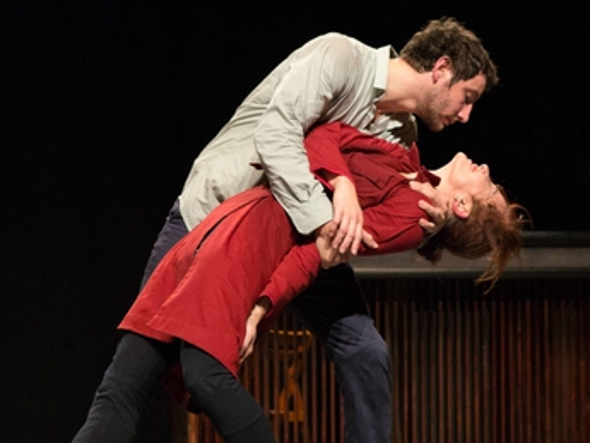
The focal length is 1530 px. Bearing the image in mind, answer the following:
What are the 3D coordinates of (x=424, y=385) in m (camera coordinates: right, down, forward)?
(0.44, 0.56, 5.18)

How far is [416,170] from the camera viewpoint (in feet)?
10.8

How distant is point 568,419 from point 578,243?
2.01ft

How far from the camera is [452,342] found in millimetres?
5200

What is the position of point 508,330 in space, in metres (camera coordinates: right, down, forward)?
(0.73, 0.38, 5.22)

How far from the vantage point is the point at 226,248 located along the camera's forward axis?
3066 mm

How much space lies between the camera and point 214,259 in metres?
3.06

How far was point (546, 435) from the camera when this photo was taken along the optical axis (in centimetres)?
524

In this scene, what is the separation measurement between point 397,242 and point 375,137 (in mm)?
254

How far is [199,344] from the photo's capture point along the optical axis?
9.89 feet

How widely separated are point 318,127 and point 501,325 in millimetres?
2165

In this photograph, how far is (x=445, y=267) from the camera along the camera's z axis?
5.14 m

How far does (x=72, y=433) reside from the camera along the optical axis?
676 cm

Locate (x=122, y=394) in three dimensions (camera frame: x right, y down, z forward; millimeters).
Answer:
(-351, 352, 3136)

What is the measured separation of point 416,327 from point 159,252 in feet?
6.28

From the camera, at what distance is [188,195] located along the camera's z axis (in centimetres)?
340
